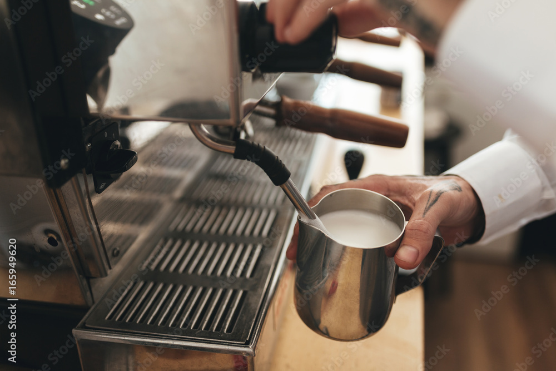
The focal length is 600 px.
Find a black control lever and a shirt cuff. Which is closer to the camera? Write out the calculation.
Black control lever: pixel (109, 157), depth ≈ 47.8 cm
Shirt cuff: pixel (502, 186), depth ≈ 59.9 cm
Comparison: 47.8 < 59.9
Closer: black control lever
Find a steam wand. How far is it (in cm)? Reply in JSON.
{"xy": [260, 161], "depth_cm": 45.2}
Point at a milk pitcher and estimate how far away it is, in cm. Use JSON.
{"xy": [352, 272], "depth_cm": 44.8}
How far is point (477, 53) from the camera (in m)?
0.394
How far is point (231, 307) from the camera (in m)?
0.516
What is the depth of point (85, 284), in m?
0.514
